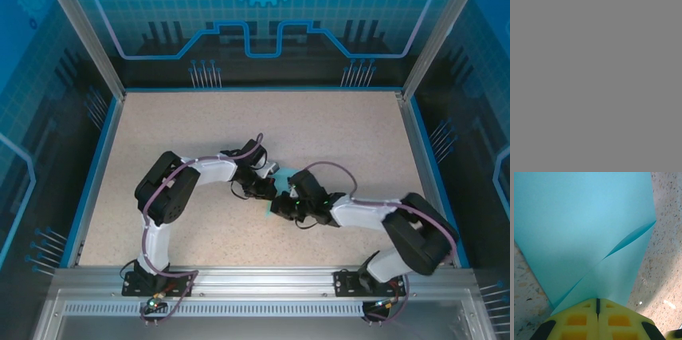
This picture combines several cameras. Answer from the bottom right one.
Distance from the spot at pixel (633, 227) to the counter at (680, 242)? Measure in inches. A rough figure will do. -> 4 in
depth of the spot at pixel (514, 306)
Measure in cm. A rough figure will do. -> 6 cm
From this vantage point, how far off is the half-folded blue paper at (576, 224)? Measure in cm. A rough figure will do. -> 7 cm
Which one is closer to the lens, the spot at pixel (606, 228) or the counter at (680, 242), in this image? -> the spot at pixel (606, 228)
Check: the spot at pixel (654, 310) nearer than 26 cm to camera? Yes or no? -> yes
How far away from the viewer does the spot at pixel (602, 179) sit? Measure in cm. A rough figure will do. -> 7 cm
